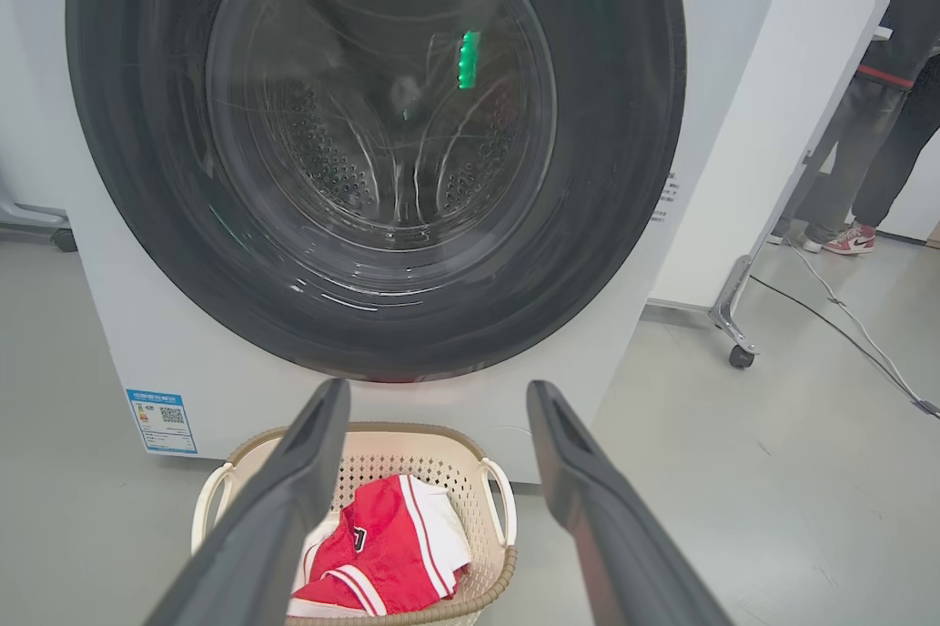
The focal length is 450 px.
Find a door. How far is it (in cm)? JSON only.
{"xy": [374, 182], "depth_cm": 43.9}
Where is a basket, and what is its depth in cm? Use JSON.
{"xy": [492, 564], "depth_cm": 41.7}
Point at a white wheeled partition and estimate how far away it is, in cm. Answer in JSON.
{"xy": [773, 156], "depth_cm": 92.7}
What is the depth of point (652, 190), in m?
0.37
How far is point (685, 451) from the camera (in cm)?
76.5
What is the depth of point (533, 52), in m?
0.35
